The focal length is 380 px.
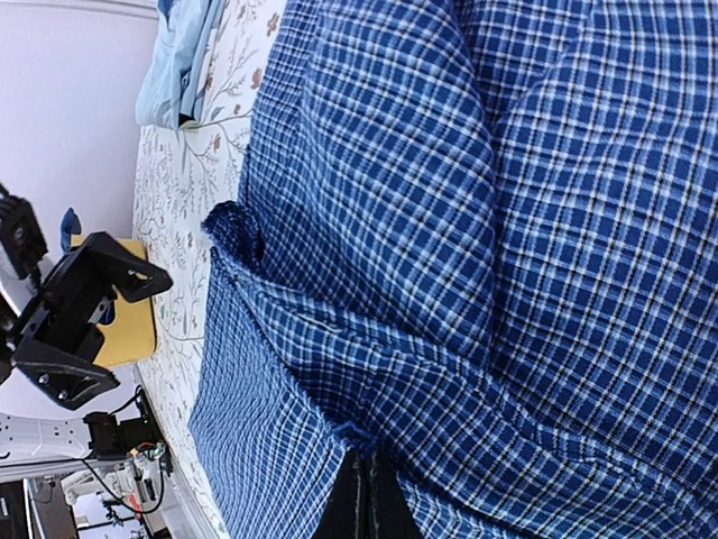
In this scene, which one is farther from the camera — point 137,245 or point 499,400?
point 137,245

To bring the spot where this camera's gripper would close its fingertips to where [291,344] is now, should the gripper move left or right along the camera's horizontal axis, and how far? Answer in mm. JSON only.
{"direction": "left", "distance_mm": 27}

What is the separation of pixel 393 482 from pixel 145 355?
545 millimetres

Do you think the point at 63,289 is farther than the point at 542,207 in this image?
Yes

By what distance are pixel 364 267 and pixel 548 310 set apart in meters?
0.056

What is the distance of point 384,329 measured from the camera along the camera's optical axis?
0.353 ft

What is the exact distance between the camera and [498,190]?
0.331 feet

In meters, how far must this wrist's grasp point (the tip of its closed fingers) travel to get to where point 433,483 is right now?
0.022

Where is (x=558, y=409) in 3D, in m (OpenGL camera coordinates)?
(0.052, -0.037, -0.087)

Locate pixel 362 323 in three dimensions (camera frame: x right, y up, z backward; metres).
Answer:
(0.001, -0.017, -0.112)

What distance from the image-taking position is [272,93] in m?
0.179

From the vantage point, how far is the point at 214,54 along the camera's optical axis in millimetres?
297

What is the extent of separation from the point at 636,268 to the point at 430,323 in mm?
56

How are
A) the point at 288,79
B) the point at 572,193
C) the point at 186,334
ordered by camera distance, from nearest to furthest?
the point at 572,193, the point at 288,79, the point at 186,334

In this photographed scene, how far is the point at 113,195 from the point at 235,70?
543mm

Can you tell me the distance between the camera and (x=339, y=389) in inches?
4.79

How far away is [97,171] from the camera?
1.969 feet

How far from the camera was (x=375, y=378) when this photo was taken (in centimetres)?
11.3

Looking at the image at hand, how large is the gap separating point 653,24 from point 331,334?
0.130 meters

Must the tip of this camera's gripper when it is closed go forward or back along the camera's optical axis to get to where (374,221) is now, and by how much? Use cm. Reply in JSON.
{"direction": "forward", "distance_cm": 1.8}

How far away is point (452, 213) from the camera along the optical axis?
3.87 inches

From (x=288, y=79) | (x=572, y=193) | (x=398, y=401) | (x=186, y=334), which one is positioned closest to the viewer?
(x=572, y=193)

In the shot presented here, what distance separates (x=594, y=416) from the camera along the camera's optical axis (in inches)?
3.15

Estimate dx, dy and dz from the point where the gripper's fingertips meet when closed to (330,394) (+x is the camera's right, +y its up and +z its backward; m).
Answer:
(-0.012, 0.009, -0.031)

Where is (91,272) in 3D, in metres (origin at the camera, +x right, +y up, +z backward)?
(-0.213, -0.004, -0.251)

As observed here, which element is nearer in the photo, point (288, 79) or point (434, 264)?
point (434, 264)

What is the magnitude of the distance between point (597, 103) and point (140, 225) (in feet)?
2.134
